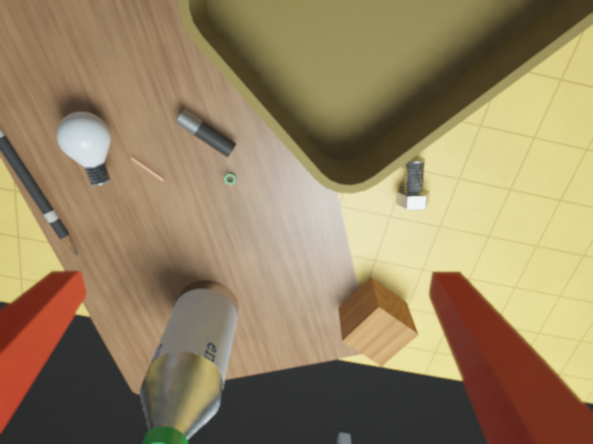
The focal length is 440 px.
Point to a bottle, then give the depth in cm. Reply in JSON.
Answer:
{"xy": [189, 363], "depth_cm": 33.2}

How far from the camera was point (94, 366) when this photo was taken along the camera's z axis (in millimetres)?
1743

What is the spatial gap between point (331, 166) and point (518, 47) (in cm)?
15.7

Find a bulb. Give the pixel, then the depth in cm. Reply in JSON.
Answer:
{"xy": [86, 143], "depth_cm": 33.6}

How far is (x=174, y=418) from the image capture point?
30.7 centimetres

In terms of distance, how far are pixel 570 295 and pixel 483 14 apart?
11.38 inches

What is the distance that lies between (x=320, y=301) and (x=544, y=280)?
222 mm

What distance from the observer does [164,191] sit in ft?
1.285

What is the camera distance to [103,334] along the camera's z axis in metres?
0.464

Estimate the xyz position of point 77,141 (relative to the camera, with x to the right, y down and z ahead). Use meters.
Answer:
(-0.167, -0.062, 0.333)

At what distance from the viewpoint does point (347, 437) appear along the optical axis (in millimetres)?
1878

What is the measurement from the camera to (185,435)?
309 millimetres

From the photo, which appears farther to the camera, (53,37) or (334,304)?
(334,304)

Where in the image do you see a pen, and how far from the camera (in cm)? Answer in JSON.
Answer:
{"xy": [34, 191], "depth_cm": 38.3}

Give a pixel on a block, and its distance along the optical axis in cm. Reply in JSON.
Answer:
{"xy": [376, 322], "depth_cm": 39.2}

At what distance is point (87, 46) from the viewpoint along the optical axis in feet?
1.114

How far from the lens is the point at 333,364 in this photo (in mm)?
1727

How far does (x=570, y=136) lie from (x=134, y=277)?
41.5 cm

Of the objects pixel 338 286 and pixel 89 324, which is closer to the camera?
pixel 338 286

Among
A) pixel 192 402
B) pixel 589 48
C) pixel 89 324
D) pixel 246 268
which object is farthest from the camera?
pixel 89 324

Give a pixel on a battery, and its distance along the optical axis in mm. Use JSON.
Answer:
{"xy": [206, 132], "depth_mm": 354}

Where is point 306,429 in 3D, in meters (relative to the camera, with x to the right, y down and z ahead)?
(0.042, 0.898, 1.889)

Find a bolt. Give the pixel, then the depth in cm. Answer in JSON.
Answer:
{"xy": [413, 187], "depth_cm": 36.9}
